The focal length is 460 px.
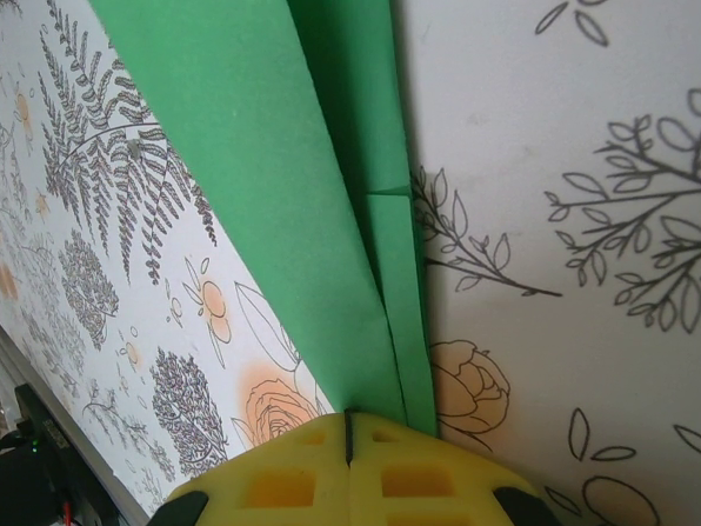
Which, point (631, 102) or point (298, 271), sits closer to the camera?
point (631, 102)

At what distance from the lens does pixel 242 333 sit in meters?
0.12

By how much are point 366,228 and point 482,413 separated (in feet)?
0.11

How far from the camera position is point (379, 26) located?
0.06m

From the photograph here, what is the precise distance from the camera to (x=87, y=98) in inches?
5.84

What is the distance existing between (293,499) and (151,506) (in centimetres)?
19.2

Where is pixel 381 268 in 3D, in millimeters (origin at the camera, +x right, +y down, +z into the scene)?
(5, 1, 74)

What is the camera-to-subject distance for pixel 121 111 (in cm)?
13.3

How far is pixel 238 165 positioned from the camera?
7.8 centimetres

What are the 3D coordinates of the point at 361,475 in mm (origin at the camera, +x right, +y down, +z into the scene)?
(2, 31, 66)

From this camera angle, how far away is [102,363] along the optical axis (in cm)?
21.4

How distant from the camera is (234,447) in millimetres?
138

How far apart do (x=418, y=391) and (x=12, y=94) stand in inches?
9.23

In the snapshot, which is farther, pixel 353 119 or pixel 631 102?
pixel 353 119

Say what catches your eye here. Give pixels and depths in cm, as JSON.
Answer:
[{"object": "folded paper", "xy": [272, 192], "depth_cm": 7.7}]

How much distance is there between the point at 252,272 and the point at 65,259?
17.0 centimetres

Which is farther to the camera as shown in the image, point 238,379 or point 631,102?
point 238,379

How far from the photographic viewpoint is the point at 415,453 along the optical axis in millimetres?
73
